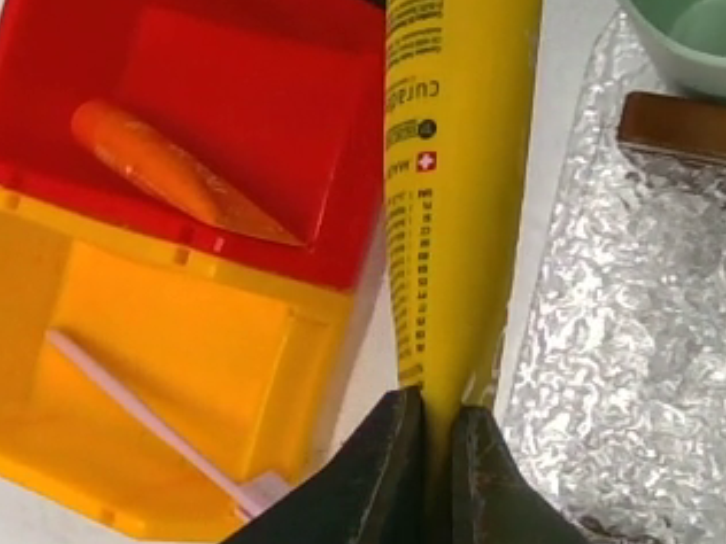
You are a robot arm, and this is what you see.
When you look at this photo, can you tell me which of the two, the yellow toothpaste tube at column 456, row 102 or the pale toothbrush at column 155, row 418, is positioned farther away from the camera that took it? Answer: The pale toothbrush
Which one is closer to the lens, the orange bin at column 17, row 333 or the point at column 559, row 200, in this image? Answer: The point at column 559, row 200
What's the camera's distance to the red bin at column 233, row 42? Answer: 47 centimetres
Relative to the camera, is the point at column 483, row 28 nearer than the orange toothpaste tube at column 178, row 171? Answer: Yes
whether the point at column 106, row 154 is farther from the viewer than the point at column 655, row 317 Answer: Yes
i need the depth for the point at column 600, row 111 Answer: 40 centimetres
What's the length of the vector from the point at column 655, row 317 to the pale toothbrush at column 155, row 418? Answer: 23 centimetres
